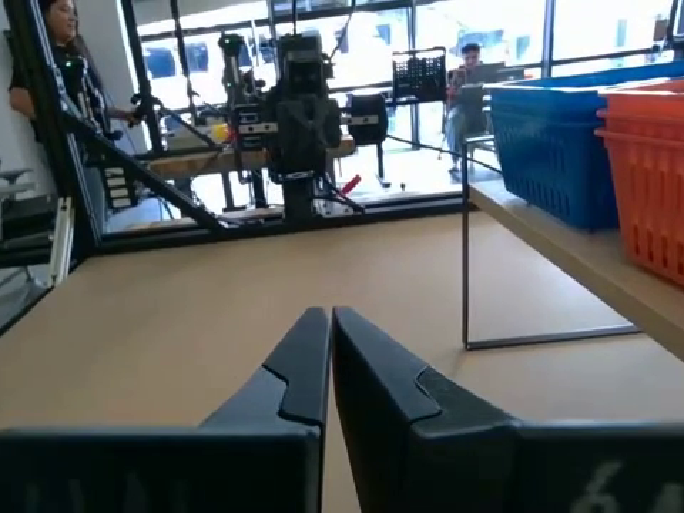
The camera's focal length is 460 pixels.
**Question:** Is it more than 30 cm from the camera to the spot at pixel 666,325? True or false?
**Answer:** false

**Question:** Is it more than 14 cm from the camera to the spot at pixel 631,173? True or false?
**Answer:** true

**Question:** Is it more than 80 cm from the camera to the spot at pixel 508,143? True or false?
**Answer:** false

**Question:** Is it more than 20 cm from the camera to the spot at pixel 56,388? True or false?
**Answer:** true

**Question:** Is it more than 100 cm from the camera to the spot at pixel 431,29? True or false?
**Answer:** true

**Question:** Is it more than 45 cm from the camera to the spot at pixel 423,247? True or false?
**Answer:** true

